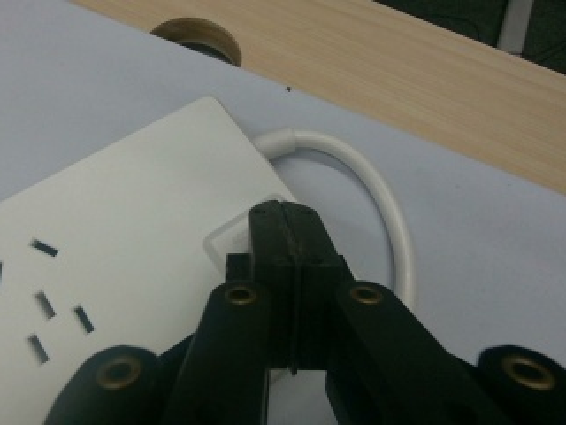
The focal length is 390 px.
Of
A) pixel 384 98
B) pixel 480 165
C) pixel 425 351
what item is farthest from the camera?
pixel 384 98

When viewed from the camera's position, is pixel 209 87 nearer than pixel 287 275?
No

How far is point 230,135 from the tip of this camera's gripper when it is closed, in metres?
0.04

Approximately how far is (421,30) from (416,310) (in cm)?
17.3

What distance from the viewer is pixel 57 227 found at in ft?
0.34

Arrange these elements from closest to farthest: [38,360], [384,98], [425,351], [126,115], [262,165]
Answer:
[425,351]
[38,360]
[262,165]
[126,115]
[384,98]

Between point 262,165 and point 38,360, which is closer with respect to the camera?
point 38,360

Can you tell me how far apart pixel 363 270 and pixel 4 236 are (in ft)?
0.39

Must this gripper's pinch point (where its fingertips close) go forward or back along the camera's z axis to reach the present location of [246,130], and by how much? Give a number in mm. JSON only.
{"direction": "forward", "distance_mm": 43}

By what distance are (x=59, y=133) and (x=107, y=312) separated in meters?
0.08

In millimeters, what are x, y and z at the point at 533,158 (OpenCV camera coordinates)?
(131, -29, 215)

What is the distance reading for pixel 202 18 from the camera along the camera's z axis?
0.21m

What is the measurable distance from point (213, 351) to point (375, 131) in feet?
0.43

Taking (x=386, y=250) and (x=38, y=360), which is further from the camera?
(x=386, y=250)

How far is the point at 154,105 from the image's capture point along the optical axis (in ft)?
0.50

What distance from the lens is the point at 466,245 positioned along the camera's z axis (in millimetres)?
158

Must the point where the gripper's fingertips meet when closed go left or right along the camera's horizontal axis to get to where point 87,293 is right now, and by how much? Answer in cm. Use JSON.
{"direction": "left", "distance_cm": 5.1}

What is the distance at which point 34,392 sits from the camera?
0.09 meters

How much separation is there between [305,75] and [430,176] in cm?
8.7

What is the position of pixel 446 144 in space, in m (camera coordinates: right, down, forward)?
(0.084, -0.035, 0.208)

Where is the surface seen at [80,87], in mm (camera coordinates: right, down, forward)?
(-83, -51, 150)

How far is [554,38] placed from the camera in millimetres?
1218

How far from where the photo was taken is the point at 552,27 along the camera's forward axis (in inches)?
48.64

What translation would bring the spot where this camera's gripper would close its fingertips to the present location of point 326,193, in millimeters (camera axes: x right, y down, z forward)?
(19, -14, 41)

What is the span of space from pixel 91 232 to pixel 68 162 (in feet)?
0.16

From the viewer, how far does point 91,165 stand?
114mm

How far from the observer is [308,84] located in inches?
8.09
